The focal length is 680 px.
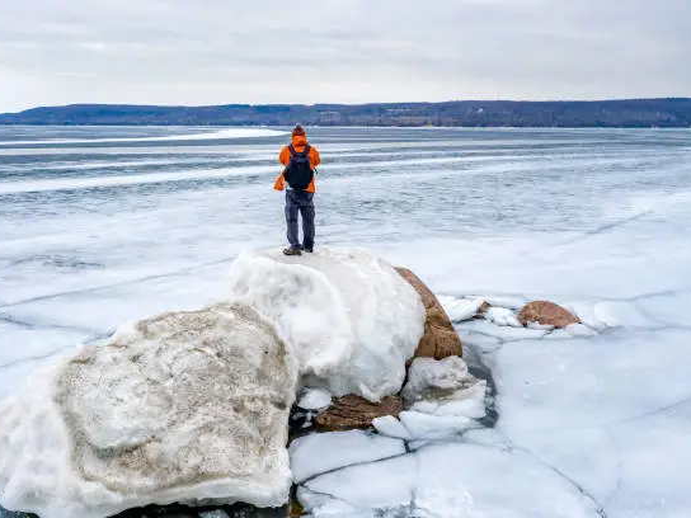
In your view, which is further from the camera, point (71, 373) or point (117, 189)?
point (117, 189)

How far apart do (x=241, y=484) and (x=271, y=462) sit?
9.1 inches

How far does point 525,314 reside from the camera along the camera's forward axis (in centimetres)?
587

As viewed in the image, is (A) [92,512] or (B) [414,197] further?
(B) [414,197]

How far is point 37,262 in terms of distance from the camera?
26.8ft

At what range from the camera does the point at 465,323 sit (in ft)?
19.2

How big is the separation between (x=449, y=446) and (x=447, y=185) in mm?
13409

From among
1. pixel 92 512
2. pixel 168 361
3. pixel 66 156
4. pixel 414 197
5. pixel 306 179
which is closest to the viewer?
pixel 92 512

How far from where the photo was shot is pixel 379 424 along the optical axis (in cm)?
396

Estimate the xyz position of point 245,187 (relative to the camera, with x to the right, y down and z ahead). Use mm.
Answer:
(-2443, -1760, 16685)

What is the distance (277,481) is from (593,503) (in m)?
1.51

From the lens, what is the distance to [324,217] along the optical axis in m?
11.7

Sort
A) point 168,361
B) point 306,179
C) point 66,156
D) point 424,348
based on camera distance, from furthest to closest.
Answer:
point 66,156 → point 306,179 → point 424,348 → point 168,361

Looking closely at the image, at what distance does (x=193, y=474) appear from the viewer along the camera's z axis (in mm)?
3217

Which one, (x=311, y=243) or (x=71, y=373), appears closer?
(x=71, y=373)

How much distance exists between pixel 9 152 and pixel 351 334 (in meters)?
30.2

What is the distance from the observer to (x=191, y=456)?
3.28 metres

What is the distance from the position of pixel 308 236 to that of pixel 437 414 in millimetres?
2153

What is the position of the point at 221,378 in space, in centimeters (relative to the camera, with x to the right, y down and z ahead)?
(-68, 65, 371)

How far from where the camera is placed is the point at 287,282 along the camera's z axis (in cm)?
486

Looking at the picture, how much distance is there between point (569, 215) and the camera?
39.2 feet

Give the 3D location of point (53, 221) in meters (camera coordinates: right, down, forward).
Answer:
(-4.77, -0.61, 11.17)

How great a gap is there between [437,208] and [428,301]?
7694 mm
